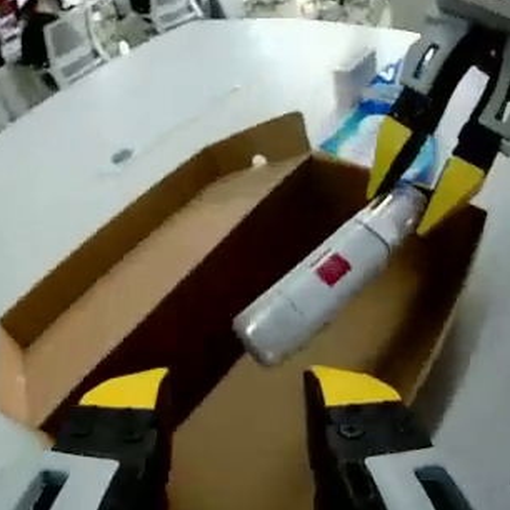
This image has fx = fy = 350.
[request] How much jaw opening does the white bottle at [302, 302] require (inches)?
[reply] 1.1 in
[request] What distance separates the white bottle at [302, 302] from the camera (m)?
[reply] 0.156 m
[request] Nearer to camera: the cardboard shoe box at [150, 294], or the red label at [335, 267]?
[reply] The red label
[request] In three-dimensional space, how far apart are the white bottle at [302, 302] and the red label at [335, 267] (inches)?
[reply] 0.9 in
